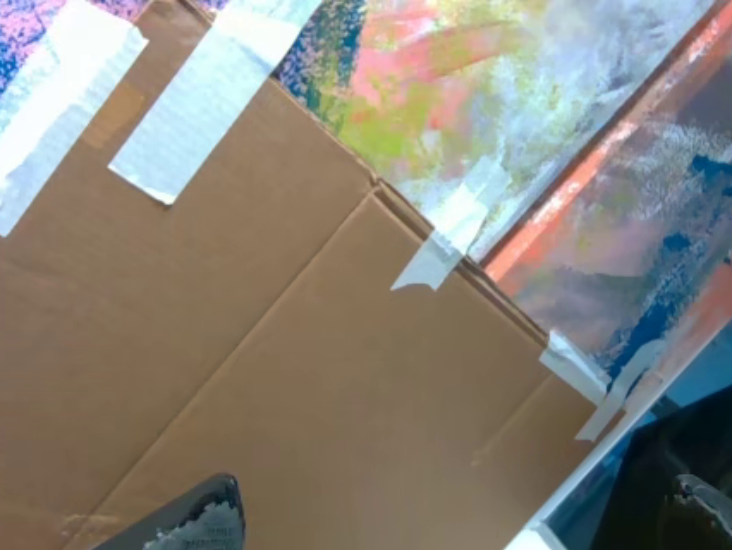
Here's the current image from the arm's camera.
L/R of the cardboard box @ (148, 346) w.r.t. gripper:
left
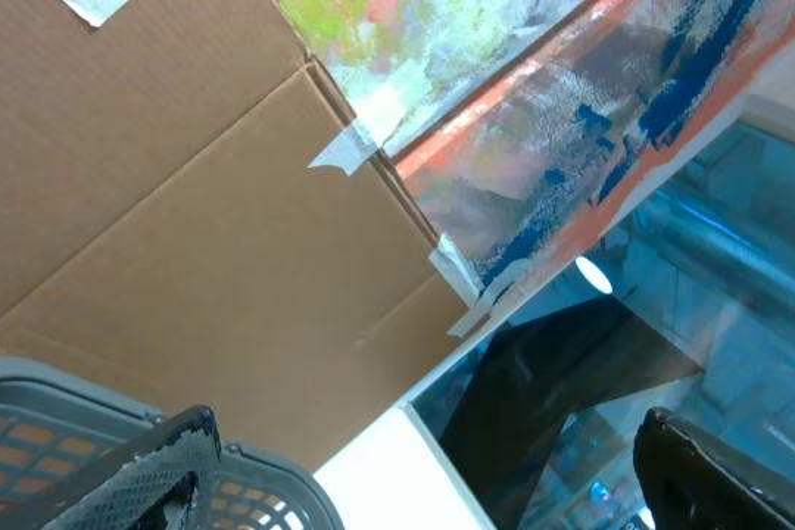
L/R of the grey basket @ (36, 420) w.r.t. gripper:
left
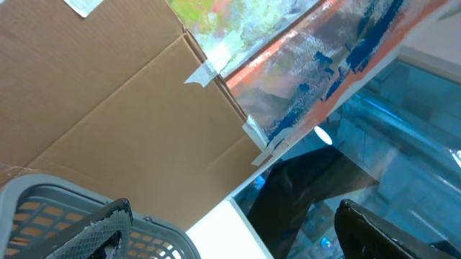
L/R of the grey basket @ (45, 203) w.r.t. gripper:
left
